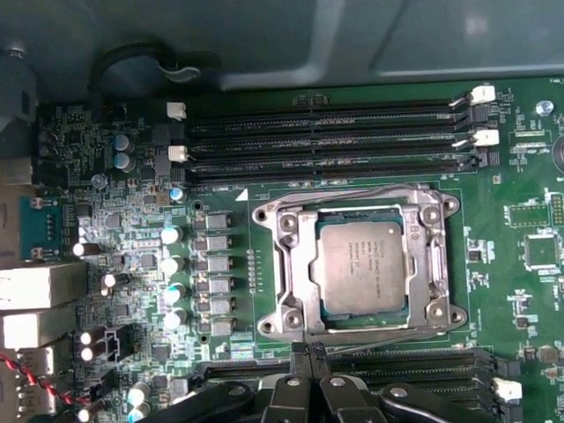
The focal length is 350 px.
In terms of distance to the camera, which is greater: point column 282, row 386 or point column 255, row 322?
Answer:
Probably point column 255, row 322.
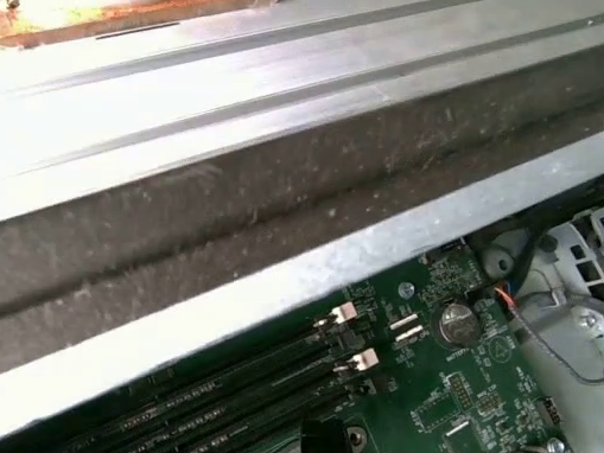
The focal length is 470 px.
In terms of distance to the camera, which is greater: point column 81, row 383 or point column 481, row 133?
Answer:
Probably point column 481, row 133.
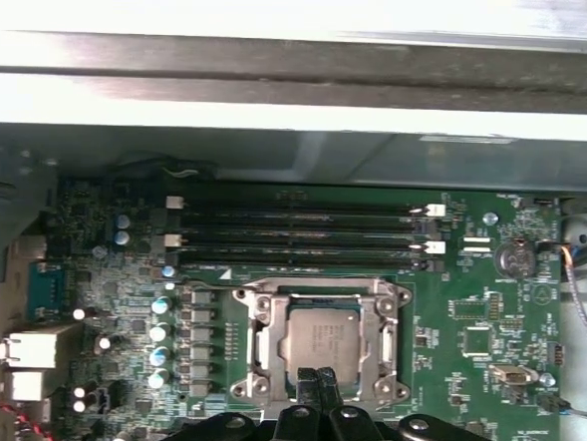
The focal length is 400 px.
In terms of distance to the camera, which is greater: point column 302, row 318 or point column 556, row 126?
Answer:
Probably point column 302, row 318.
